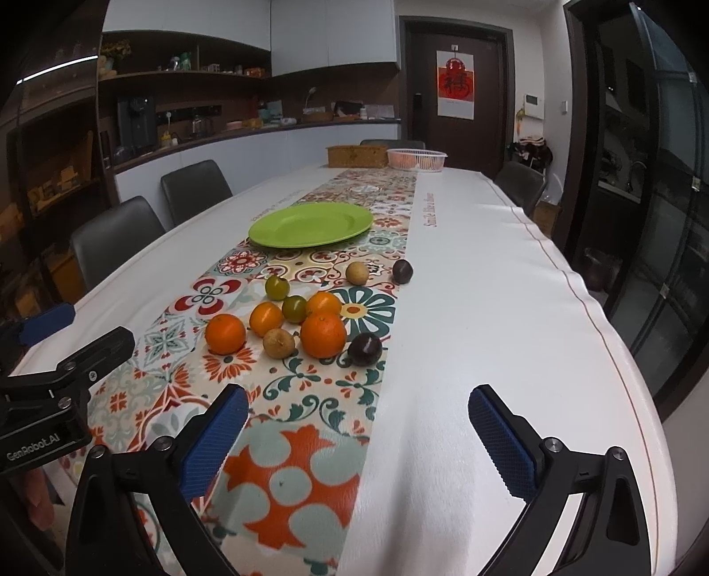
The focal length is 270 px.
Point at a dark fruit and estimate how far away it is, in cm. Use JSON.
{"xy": [365, 348], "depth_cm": 22.0}
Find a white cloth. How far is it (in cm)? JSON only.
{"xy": [493, 306], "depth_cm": 28.9}
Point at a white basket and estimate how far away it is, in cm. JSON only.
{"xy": [402, 158], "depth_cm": 100.6}
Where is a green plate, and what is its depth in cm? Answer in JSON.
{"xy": [316, 223], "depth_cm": 49.8}
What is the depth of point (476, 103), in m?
1.781
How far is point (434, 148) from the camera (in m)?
2.146
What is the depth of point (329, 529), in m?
0.121
